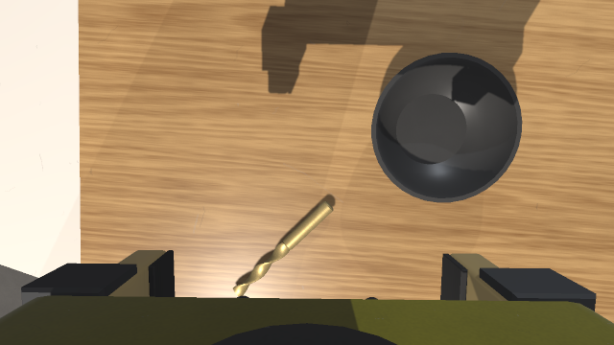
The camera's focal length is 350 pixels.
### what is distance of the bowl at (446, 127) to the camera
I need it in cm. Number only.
25.2

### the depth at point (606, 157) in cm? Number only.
25.6

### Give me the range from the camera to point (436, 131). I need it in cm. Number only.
25.3

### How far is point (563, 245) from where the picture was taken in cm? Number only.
26.5

